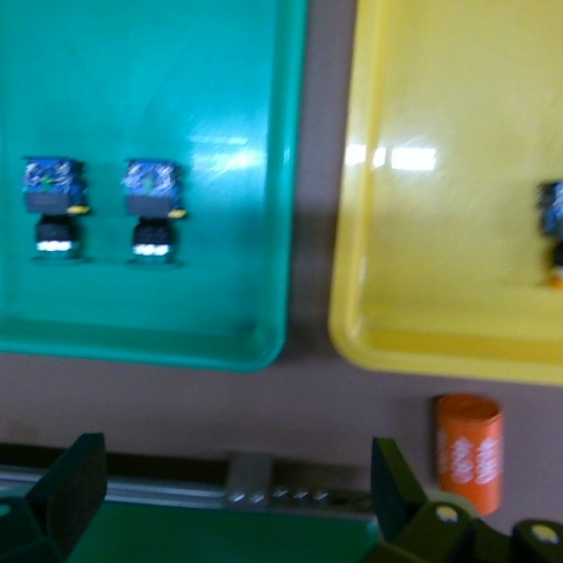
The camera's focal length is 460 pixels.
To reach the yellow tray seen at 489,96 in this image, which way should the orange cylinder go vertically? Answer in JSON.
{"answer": "up"}
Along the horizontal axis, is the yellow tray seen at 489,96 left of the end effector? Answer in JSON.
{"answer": false}
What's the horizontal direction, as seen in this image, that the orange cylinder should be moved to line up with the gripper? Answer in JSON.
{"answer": "left"}
